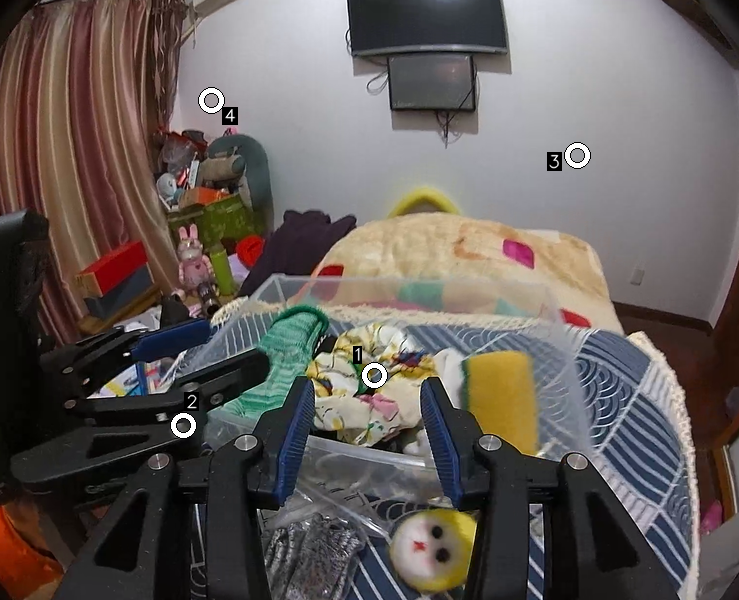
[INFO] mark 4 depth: 57.0 inches
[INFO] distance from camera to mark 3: 42.0 inches
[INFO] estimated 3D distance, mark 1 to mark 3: 60.0 inches
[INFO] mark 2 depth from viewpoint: 3.2 inches
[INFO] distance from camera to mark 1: 7.1 inches
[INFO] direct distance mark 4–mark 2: 84.5 inches
